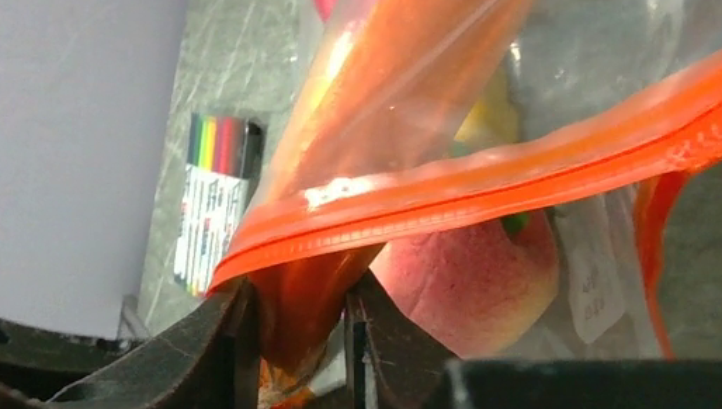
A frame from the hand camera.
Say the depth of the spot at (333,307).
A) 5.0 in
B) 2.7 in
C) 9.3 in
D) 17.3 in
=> A
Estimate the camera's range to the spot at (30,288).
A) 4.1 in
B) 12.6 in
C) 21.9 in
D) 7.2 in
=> C
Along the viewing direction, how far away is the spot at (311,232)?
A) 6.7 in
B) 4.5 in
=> B
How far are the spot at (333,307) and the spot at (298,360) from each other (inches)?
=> 0.7 in.
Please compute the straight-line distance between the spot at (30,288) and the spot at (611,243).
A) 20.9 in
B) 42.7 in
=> A
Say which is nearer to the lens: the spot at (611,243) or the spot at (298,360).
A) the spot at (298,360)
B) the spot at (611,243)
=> A
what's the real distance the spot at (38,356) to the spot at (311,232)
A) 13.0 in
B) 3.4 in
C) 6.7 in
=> B
